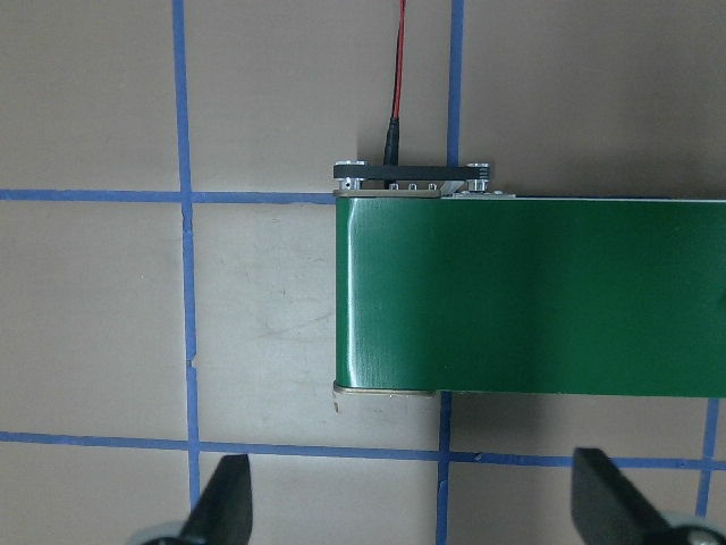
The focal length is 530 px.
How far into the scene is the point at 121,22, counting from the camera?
About 18.0in from the camera.
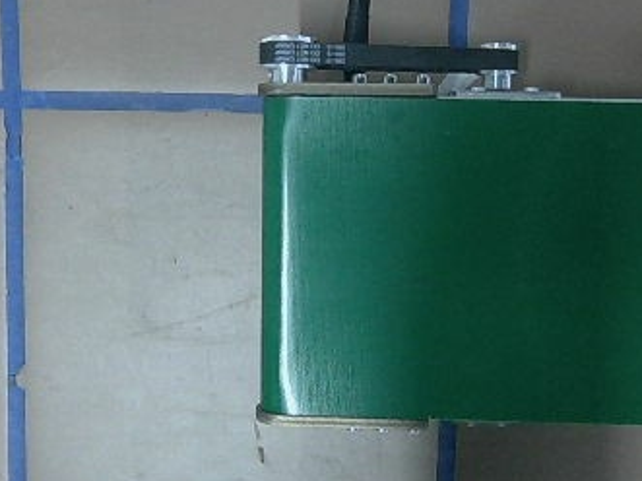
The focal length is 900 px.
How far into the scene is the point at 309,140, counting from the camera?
About 16.1in from the camera.
